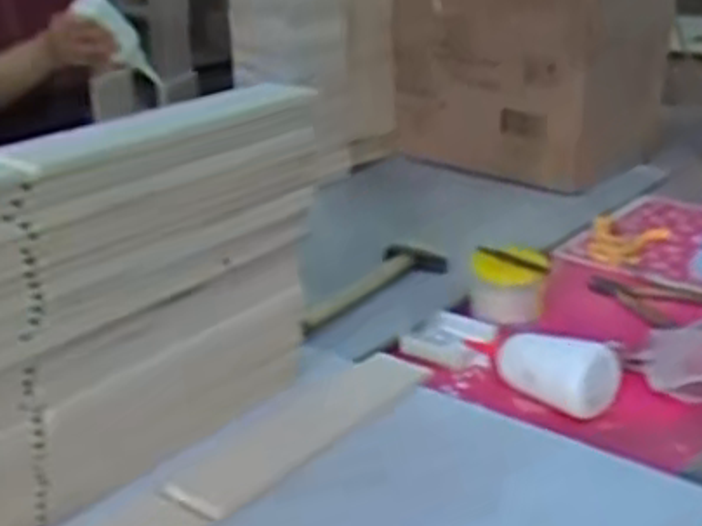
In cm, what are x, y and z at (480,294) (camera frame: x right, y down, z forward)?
(13.9, 3.4, 104.9)

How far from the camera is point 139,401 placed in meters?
0.69

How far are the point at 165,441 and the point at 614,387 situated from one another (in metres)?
0.39

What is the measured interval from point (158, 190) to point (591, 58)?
2.573 feet

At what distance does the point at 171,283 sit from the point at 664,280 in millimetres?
629

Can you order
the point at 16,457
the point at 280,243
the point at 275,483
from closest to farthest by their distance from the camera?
1. the point at 16,457
2. the point at 275,483
3. the point at 280,243

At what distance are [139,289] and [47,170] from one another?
0.13 m

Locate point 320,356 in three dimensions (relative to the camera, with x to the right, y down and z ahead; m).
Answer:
(-0.028, 0.085, 0.872)

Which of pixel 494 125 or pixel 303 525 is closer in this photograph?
pixel 303 525

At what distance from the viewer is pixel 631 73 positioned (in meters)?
1.42

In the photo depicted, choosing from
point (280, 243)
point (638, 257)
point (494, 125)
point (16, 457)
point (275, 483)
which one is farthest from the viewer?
point (494, 125)

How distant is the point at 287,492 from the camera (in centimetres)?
69.6

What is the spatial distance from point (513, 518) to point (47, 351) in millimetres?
336

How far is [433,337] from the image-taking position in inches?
38.09

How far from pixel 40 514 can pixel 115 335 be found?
0.434 ft

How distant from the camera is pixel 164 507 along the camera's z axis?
0.68 metres

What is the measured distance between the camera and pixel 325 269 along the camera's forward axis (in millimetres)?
1245

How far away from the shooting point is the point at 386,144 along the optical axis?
1.49 metres

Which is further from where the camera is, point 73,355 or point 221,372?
point 221,372

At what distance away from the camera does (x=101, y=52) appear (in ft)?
4.63

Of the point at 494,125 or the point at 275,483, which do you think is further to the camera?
the point at 494,125

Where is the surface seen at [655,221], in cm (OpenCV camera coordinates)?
(39.5, -5.3, 128.0)

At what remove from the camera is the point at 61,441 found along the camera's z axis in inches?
25.62
